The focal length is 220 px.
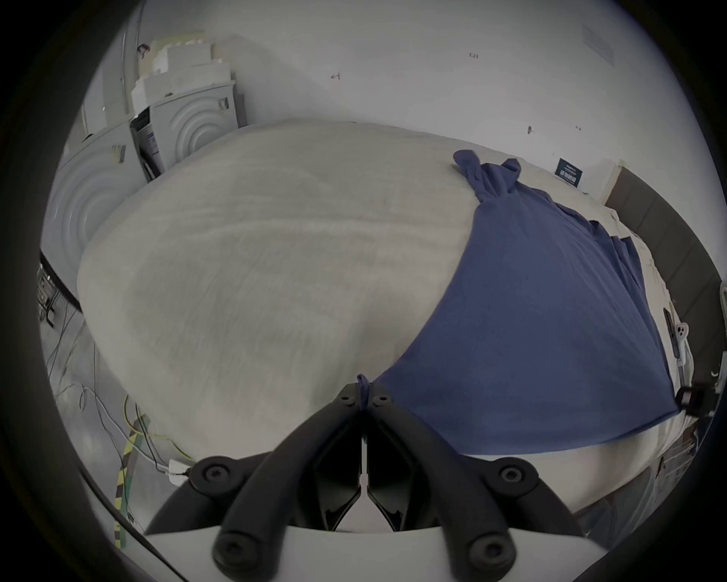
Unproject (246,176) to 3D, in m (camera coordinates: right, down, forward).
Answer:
(-0.233, -0.228, 0.345)

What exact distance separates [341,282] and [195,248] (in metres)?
0.203

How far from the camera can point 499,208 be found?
296 millimetres

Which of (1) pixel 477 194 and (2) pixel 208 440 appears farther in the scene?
(1) pixel 477 194

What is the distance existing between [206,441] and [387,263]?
22.4 cm

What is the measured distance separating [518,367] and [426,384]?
0.086m

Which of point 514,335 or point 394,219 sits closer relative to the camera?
point 514,335

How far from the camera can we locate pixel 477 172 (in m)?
0.350

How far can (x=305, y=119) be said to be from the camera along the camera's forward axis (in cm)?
88.8

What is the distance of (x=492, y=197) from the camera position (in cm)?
31.6

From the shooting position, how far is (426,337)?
0.166m

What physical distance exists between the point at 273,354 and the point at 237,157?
1.904ft

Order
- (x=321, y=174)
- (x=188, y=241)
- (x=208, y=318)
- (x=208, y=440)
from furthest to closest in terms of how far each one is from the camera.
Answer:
(x=321, y=174) > (x=188, y=241) > (x=208, y=318) > (x=208, y=440)

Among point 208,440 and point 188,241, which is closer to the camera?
point 208,440

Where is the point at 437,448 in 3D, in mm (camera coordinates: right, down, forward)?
(24, 51, 55)

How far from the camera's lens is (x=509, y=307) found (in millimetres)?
183

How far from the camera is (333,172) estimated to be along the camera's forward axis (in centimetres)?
34.3

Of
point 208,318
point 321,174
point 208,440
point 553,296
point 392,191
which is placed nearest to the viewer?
point 208,440

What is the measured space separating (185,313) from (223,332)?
5.7cm

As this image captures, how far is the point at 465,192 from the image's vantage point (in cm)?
32.7

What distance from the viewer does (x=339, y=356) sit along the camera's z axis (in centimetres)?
15.3

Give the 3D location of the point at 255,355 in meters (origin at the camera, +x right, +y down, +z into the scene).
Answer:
(-0.085, 0.049, 0.149)

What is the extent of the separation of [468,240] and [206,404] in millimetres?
317
